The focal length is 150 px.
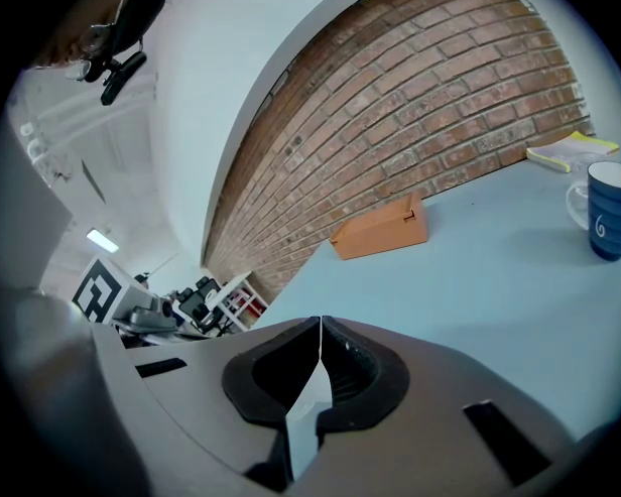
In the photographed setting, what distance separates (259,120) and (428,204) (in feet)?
2.530

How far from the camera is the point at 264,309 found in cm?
231.4

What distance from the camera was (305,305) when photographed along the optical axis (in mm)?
374

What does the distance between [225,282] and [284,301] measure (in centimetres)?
324.9

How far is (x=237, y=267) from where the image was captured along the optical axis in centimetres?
192.7

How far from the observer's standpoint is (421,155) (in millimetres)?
346

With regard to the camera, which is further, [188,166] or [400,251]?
[188,166]

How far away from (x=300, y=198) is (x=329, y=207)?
15.2 centimetres

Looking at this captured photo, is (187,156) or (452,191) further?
(187,156)

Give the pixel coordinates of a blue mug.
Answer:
(608, 225)

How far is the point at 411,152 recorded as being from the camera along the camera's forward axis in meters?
0.358

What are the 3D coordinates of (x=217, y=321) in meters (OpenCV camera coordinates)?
(-1.687, 1.313, 2.388)

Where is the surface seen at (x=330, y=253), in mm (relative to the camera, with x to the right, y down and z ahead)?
(74, 19, 564)

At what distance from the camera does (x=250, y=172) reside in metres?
0.785

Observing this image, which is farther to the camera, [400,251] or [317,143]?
[317,143]

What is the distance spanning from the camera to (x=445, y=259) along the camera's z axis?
20.2cm

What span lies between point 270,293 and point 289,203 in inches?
52.09

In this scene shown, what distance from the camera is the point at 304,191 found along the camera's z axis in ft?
2.183
